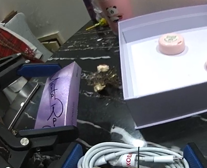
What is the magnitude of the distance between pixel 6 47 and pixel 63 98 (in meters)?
0.919

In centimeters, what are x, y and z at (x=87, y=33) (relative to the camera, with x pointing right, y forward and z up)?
(-5.9, 51.2, 16.8)

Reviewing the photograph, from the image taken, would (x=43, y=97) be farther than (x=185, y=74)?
No

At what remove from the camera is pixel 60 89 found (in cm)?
16.9

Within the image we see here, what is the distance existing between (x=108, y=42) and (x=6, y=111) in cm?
32.9

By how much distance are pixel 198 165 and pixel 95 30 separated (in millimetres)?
489

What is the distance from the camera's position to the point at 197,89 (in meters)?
0.144

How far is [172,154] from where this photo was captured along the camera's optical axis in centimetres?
10.1

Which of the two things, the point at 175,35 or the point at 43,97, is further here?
the point at 175,35

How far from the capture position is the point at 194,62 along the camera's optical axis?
233 millimetres

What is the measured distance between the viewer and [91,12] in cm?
54.7

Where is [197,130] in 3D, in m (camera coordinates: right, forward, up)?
(0.110, 0.159, -0.054)

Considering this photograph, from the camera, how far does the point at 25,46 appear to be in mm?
924

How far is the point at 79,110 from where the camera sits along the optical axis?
0.867 ft

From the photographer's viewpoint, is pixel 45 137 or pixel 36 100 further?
pixel 36 100

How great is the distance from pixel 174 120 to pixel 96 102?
0.420ft

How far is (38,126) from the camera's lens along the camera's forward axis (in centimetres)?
15.5
